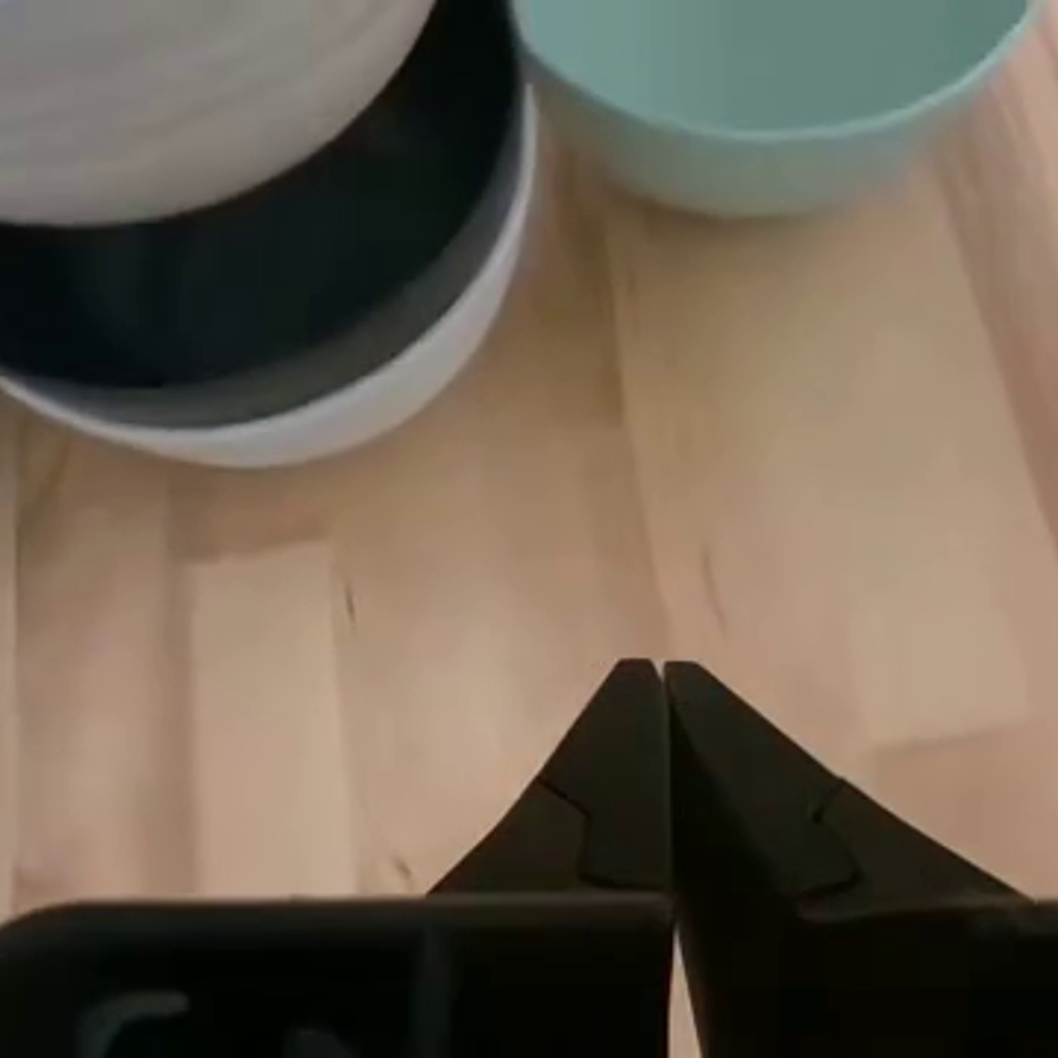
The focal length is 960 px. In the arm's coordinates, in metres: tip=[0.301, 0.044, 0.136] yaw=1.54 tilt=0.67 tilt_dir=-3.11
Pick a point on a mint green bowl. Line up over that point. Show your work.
Mint green bowl: at (750, 107)
Where the gripper would land: (655, 779)
Error right in the image: about 0.034 m
Error up in the image: about 0.201 m
Image right, in the arm's axes = (cos(yaw), sin(yaw)) = (cos(1.54), sin(1.54)) = (0.031, 1.000)
Image up, in the arm's axes = (-sin(yaw), cos(yaw)) = (-1.000, 0.031)
Move = error right * image right + error up * image up = 0.034 * (0.031, 1.000) + 0.201 * (-1.000, 0.031) = (-0.200, 0.040) m
Goal = tip + move = (0.301, 0.044) + (-0.200, 0.040) = (0.101, 0.084) m
Length of the move = sqrt((-0.200)^2 + 0.040^2) = 0.204 m
Already lined up (within 0.02 m)? 0.204 >= 0.02, so no
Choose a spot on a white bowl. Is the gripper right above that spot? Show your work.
White bowl: at (286, 439)
Where the gripper would land: (655, 779)
Error right in the image: about -0.084 m
Error up in the image: about 0.073 m
Image right, in the arm's axes = (cos(yaw), sin(yaw)) = (cos(1.54), sin(1.54)) = (0.031, 1.000)
Image up, in the arm's axes = (-sin(yaw), cos(yaw)) = (-1.000, 0.031)
Move = error right * image right + error up * image up = -0.084 * (0.031, 1.000) + 0.073 * (-1.000, 0.031) = (-0.076, -0.082) m
Goal = tip + move = (0.301, 0.044) + (-0.076, -0.082) = (0.225, -0.038) m
Length of the move = sqrt((-0.076)^2 + (-0.082)^2) = 0.112 m
Lined up (within 0.02 m)? 0.112 >= 0.02, so no
